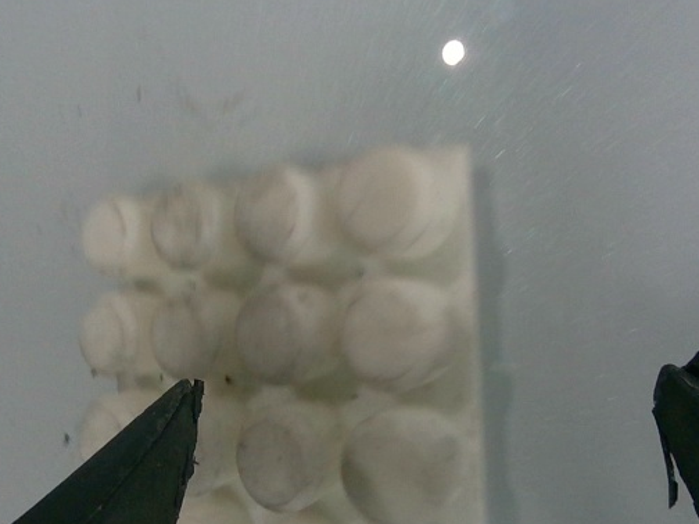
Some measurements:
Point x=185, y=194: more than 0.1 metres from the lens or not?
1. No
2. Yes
2. Yes
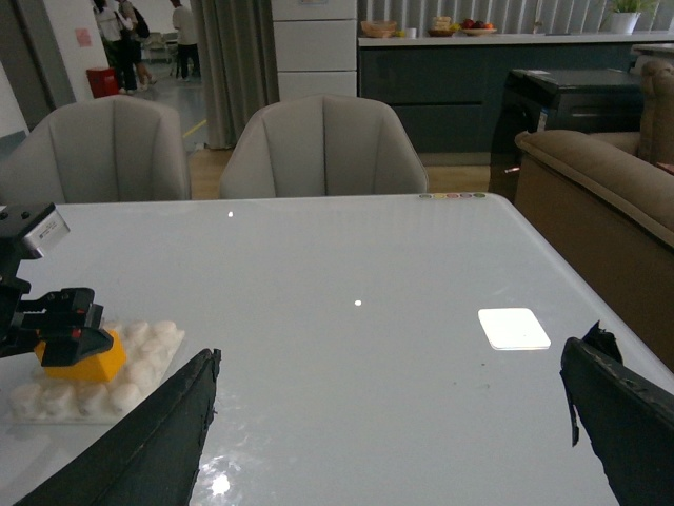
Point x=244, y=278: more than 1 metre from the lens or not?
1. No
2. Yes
1. No
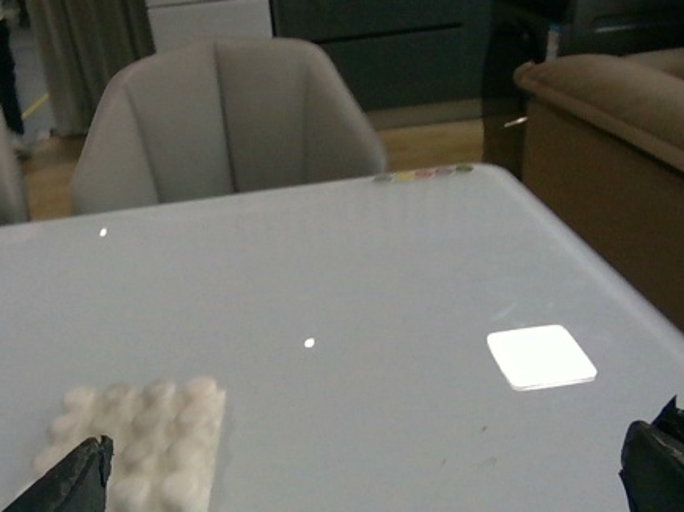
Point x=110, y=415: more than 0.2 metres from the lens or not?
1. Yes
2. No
1. Yes
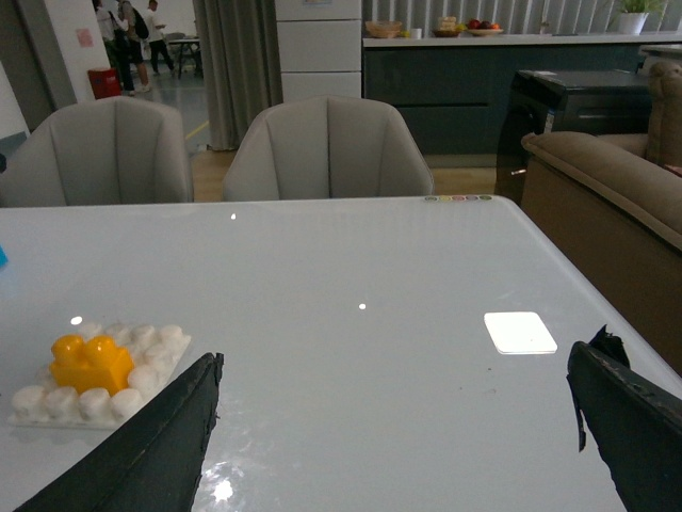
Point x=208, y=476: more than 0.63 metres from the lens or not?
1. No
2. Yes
1. No
